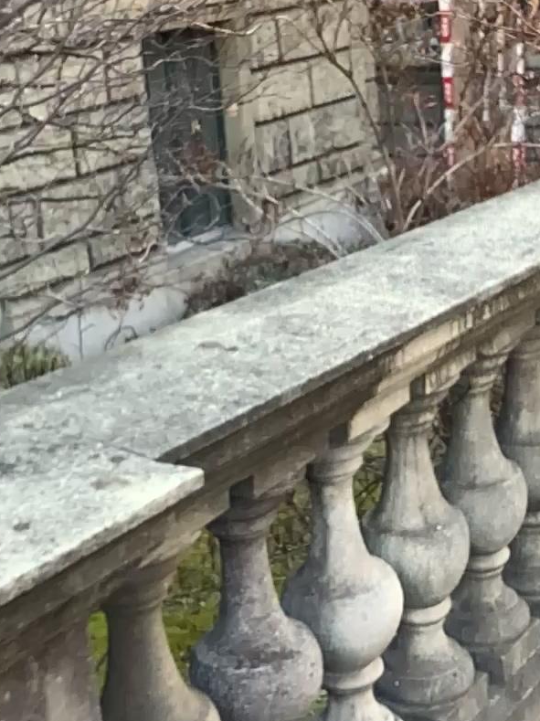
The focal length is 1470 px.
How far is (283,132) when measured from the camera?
10.3ft

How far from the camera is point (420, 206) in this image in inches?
162

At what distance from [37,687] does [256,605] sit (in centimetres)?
64

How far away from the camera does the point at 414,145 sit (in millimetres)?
4182

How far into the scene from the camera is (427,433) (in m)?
2.66

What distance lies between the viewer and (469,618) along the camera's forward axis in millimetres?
2786

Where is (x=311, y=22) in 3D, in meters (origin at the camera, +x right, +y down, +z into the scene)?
(0.09, -0.76, 3.25)

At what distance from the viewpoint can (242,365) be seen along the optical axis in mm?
1966

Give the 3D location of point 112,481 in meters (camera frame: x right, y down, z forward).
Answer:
(-0.17, 0.13, 1.59)

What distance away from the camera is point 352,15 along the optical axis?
10.9ft

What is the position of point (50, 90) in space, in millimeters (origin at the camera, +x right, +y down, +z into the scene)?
(-341, -421, 2289)

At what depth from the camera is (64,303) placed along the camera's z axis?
2455mm

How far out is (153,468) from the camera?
1.65m
